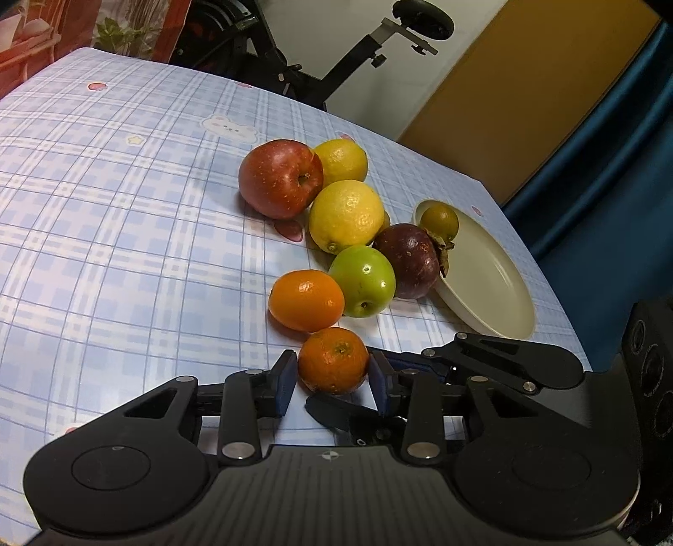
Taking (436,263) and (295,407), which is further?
(436,263)

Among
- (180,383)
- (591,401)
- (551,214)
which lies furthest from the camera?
(551,214)

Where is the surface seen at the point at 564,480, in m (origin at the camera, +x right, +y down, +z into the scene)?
(0.046, 0.039, 0.041)

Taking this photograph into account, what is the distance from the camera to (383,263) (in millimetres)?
202

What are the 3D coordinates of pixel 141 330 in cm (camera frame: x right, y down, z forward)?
(-10.0, 2.4, 14.4)

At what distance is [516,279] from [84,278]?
17.33 inches

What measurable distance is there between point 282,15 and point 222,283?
4.449 feet

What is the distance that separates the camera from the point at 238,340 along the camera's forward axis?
0.170 metres

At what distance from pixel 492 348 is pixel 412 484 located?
14.3cm

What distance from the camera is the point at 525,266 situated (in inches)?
19.15

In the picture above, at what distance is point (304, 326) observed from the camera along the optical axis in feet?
0.569

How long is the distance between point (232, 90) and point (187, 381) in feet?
1.357

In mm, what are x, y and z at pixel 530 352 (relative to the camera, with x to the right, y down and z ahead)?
(117, 40, 159)

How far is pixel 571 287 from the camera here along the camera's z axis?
526 millimetres

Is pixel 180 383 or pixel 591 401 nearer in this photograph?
pixel 180 383

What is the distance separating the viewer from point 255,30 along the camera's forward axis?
2.641ft

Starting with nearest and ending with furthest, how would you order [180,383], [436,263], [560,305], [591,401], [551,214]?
1. [180,383]
2. [591,401]
3. [436,263]
4. [560,305]
5. [551,214]

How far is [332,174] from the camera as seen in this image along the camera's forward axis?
0.260 metres

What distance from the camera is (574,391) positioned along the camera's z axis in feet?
0.407

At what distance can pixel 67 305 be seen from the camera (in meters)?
0.126

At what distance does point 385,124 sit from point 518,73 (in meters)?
0.777

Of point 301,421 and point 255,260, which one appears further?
point 255,260

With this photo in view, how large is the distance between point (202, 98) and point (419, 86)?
1082 millimetres
